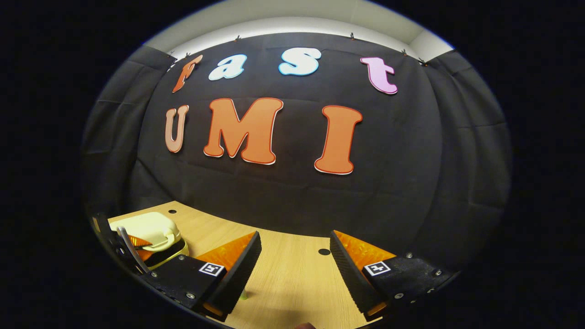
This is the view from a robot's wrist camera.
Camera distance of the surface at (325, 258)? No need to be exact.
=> 53 cm.
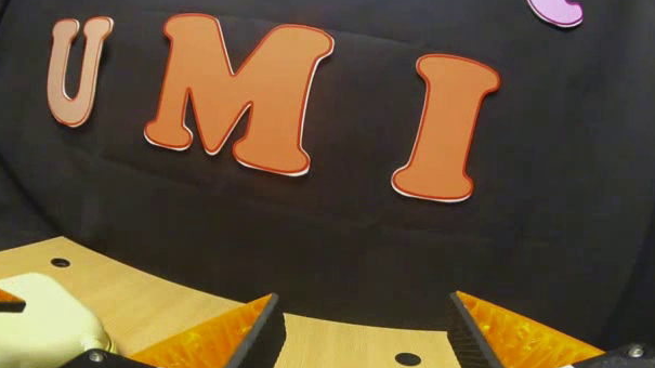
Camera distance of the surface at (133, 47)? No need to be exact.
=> 63 cm.
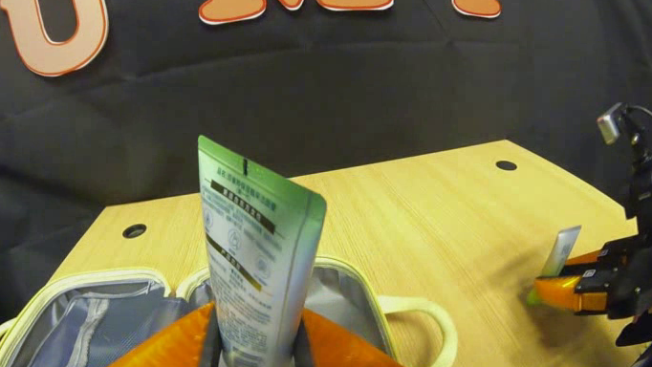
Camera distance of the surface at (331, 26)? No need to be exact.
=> 51 cm.
